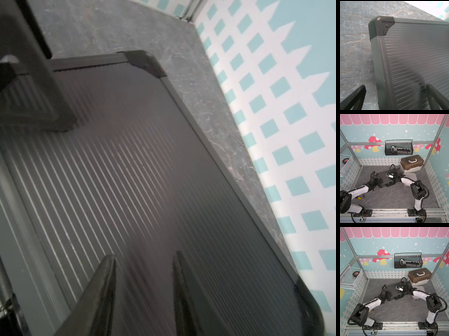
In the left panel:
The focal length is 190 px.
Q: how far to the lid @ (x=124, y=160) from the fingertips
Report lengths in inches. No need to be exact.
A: Around 3 inches.
